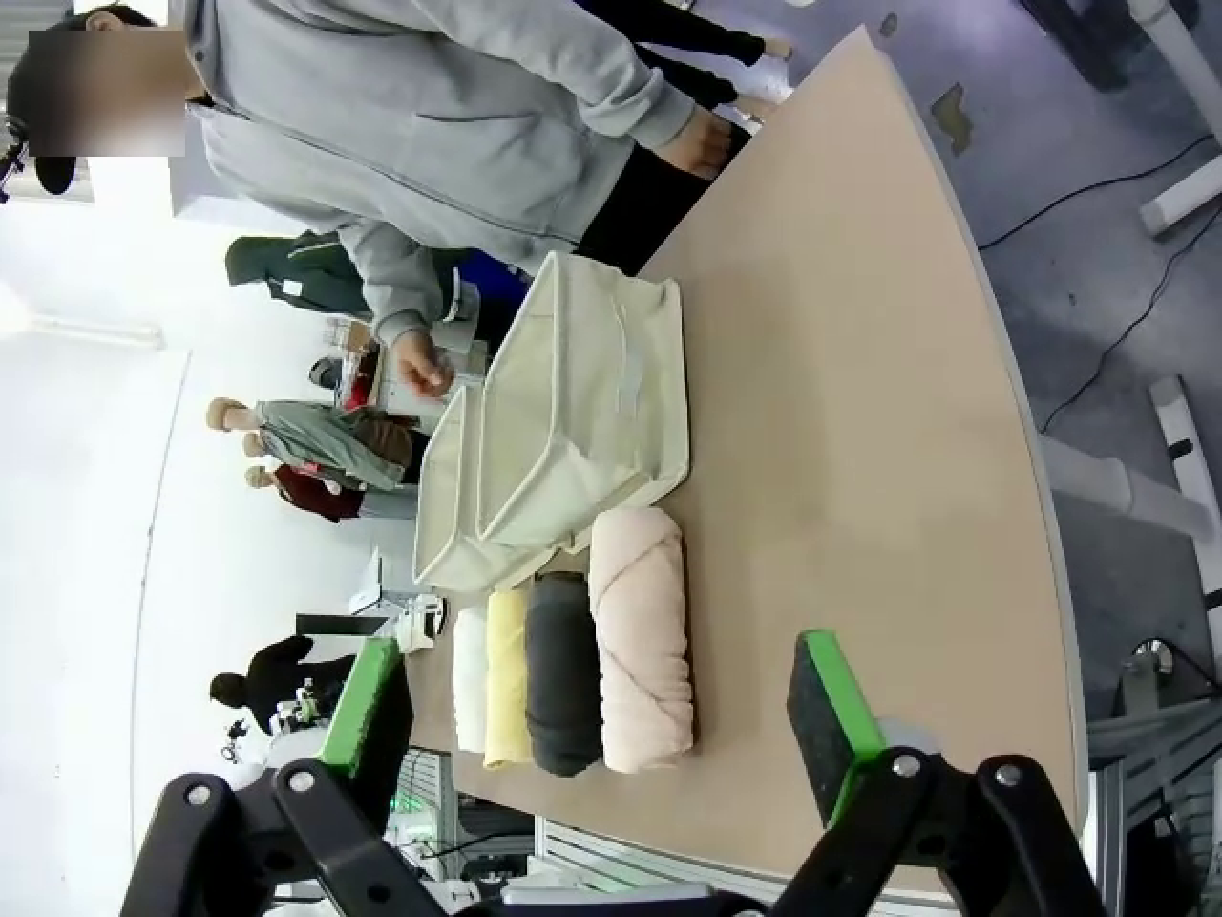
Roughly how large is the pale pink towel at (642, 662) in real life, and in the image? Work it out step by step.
Physical size ≈ 21.0 cm
Edge pixels: (631, 508), (650, 767)
Size in pixels = √((650 − 631)² + (767 − 508)²) = 260 px
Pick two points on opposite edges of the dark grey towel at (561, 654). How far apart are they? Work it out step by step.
Physical size ≈ 20.8 cm
Edge pixels: (560, 574), (565, 776)
Size in pixels = √((565 − 560)² + (776 − 574)²) = 202 px
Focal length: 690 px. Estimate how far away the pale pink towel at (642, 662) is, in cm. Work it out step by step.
Distance from the camera = focal length × physical size / size in pixels = 690 × 21.0 / 260 = 55.7 cm
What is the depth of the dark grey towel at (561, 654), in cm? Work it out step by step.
Distance from the camera = focal length × physical size / size in pixels = 690 × 20.8 / 202 = 71.0 cm
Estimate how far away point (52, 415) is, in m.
4.127
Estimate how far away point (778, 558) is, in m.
0.478
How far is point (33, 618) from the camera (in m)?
3.473
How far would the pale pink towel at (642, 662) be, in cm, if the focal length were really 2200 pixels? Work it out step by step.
Distance from the camera = focal length × physical size / size in pixels = 2200 × 21.0 / 260 = 177.7 cm
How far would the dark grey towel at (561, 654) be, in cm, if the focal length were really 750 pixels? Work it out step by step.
Distance from the camera = focal length × physical size / size in pixels = 750 × 20.8 / 202 = 77.2 cm
